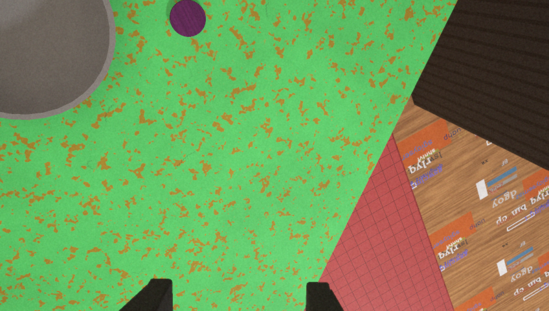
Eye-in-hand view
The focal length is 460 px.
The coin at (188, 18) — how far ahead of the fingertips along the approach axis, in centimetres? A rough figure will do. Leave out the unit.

16

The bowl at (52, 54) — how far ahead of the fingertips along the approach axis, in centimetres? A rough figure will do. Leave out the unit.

14

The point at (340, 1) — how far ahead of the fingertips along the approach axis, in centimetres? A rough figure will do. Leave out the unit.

19

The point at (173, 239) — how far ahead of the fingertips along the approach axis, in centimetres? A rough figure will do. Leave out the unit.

19

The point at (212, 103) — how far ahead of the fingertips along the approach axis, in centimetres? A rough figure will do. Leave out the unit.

18

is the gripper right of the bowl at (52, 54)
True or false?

true

